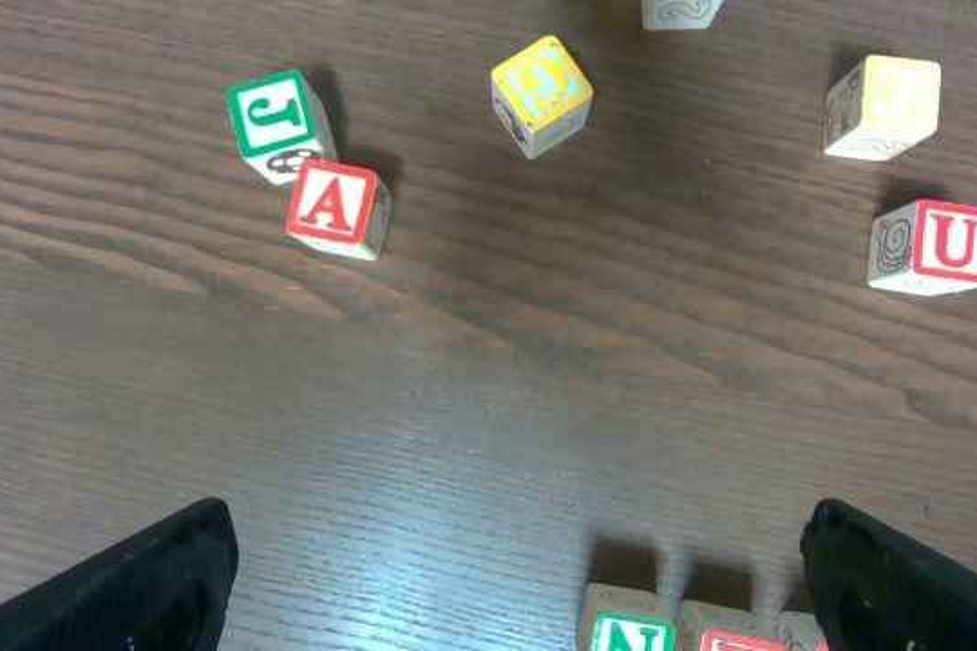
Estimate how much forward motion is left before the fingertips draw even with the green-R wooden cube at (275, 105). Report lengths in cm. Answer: 17.0
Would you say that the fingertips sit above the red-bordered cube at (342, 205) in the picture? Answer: no
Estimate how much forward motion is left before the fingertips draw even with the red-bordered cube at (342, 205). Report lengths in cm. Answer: 14.9
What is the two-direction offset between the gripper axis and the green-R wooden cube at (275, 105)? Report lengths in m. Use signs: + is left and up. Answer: (0.092, 0.050)
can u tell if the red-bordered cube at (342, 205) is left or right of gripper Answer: left
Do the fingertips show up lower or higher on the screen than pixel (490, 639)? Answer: higher
